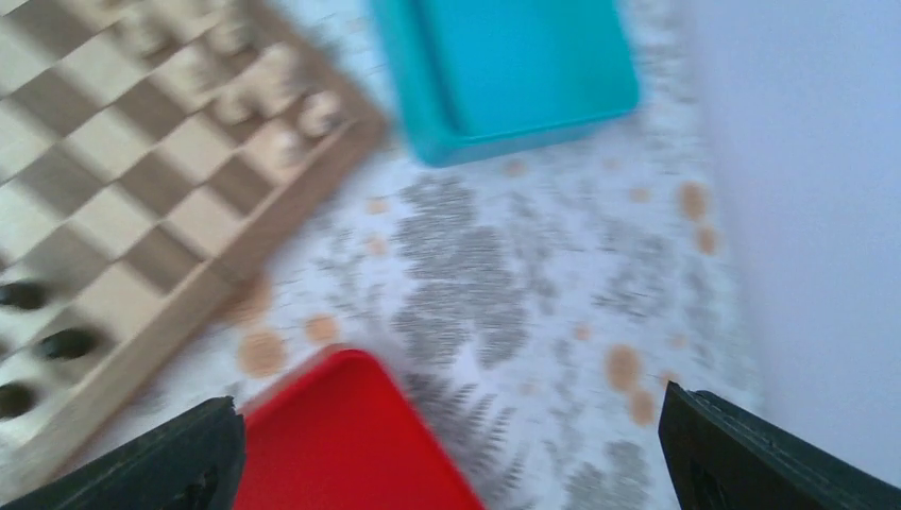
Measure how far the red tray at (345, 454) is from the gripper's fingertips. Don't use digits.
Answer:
two hundred thirty-two millimetres
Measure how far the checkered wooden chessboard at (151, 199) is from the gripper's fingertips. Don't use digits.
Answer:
two hundred thirty-eight millimetres
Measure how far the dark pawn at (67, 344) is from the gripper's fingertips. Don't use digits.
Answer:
two hundred thirty-five millimetres
